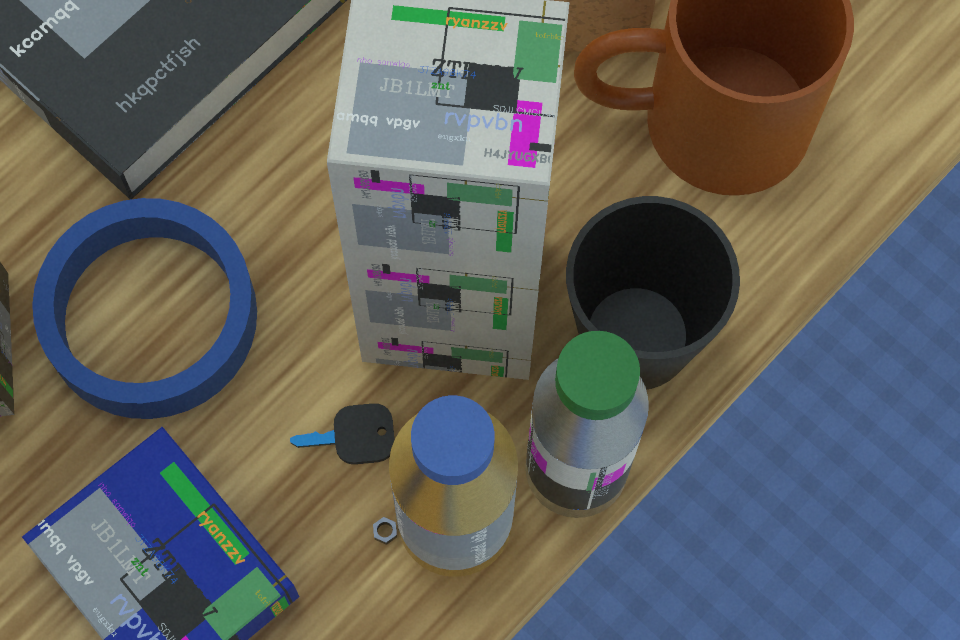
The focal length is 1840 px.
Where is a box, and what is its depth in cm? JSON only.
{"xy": [160, 553], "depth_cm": 75.2}
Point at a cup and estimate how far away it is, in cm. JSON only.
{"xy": [653, 281], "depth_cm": 80.8}
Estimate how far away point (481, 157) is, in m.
0.604
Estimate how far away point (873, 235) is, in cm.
82.9
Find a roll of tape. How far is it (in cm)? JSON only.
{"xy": [108, 236], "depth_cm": 81.2}
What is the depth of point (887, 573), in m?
1.498
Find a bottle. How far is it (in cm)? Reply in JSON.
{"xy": [454, 486], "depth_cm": 66.9}
